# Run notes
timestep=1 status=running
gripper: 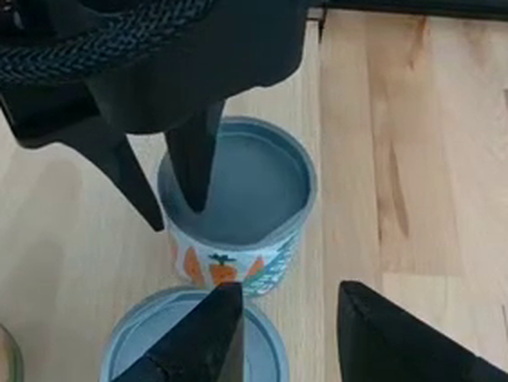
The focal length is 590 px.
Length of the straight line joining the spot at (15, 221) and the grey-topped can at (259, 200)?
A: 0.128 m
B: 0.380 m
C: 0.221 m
A
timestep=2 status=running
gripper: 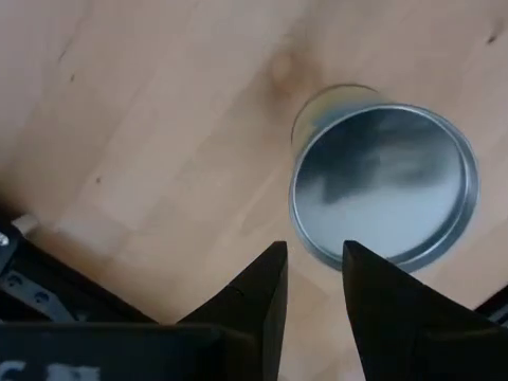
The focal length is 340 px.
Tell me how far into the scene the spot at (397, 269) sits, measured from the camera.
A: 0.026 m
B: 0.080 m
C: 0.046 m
B
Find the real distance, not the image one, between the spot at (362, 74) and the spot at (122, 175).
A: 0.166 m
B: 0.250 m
A
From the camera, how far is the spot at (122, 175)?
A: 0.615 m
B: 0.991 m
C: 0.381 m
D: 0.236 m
D
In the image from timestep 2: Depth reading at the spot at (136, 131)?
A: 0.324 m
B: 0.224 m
B
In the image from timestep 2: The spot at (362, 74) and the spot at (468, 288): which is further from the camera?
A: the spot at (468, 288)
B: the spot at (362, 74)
A
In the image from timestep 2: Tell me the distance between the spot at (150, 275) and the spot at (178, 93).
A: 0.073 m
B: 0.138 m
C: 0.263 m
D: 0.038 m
B
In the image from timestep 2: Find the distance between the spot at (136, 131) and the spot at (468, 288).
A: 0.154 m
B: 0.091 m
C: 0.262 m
C
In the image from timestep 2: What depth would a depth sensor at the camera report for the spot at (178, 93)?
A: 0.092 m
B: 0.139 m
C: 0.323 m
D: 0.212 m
D
